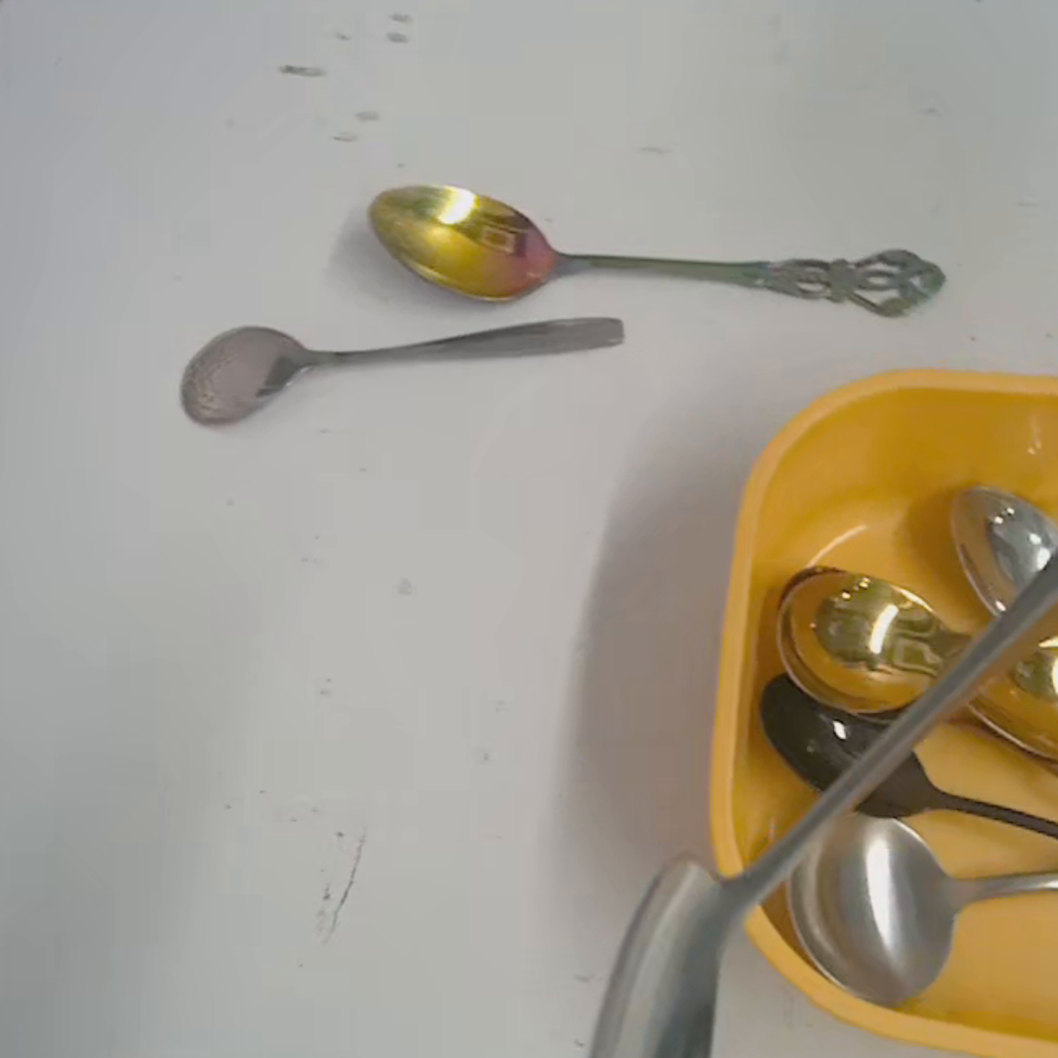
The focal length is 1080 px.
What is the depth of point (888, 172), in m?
0.407
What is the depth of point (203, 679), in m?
0.377
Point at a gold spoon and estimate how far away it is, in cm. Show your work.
Pixel: (467, 240)
Edges: (374, 229), (916, 306)
Span in the image = sqrt((916 - 374)^2 + (306 - 229)^2) = 547 px
Actual span ≈ 19.3 cm
Distance from the camera = focal length * actual span / span in the image = 1080 * 19.3 / 547 = 38.1 cm
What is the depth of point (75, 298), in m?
0.447
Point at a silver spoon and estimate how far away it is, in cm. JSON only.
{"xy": [250, 362], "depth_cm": 41.4}
